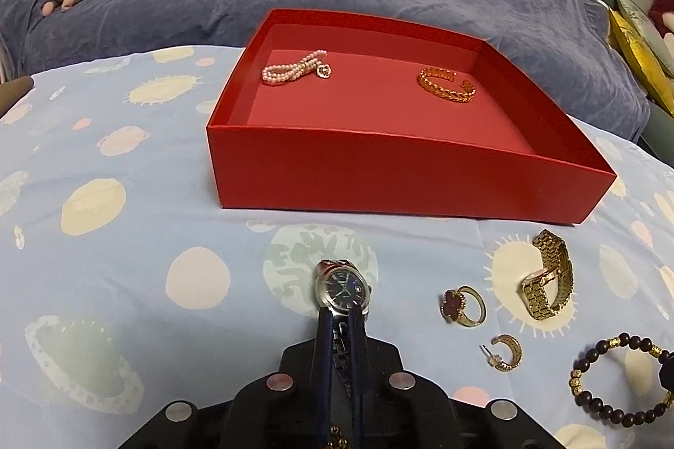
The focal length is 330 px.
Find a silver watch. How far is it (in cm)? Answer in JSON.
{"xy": [341, 284], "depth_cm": 13.1}
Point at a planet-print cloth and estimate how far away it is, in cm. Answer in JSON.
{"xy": [89, 286], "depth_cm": 11.8}
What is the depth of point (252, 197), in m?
0.15
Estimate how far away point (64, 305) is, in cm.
10.9
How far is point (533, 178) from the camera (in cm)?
15.5
